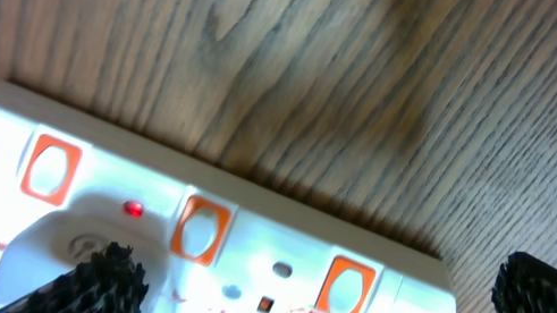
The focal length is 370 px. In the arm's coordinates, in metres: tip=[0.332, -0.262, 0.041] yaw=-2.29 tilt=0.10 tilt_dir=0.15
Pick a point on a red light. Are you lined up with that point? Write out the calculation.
Red light: pixel (132, 205)
Where the gripper would land: (337, 183)
Gap right in the image ≈ -0.067 m
Gap up in the image ≈ 0.001 m
Image right, in the arm's axes = (cos(yaw), sin(yaw)) = (cos(-2.29), sin(-2.29)) = (-0.659, -0.752)
Image up, in the arm's axes = (-sin(yaw), cos(yaw)) = (0.752, -0.659)
Move = gap right * image right + gap up * image up = -0.067 * (-0.659, -0.752) + 0.001 * (0.752, -0.659) = (0.045, 0.050) m
Goal = tip + move = (0.332, -0.262) + (0.045, 0.050) = (0.377, -0.212) m
Length of the move = sqrt(0.045^2 + 0.050^2) = 0.067 m
Lined up (within 0.02 m)? 0.067 >= 0.02, so no
